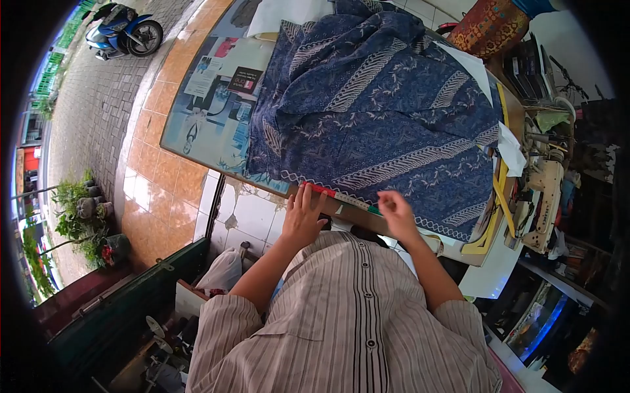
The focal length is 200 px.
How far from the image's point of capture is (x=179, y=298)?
67.3 centimetres

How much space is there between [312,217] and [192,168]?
139.7 centimetres

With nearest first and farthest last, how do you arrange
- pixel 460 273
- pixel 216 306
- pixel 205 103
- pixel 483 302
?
1. pixel 216 306
2. pixel 205 103
3. pixel 460 273
4. pixel 483 302

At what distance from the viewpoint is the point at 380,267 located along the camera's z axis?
35.0 centimetres

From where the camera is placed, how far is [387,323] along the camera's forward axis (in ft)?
0.800

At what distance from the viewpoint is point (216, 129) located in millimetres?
516

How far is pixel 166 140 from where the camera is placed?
51.8cm

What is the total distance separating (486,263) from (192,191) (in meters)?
1.991

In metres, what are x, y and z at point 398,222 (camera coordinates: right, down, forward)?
(0.167, 0.055, 0.411)

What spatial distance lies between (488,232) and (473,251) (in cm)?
9.4

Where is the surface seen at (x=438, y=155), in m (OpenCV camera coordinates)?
(0.345, -0.124, 0.516)

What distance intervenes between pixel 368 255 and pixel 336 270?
8.0cm

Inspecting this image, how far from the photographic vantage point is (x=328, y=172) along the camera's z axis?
0.527 metres

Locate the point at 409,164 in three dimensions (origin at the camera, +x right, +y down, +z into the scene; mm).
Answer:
(245, -92, 521)

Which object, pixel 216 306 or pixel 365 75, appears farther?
pixel 365 75

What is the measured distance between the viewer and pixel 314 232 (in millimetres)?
491

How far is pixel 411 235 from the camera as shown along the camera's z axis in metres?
0.396

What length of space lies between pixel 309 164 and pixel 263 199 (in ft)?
3.120

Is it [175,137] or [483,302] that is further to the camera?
[483,302]

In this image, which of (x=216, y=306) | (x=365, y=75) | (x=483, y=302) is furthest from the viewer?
(x=483, y=302)

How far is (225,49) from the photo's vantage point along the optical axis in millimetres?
473

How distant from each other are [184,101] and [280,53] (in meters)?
0.353
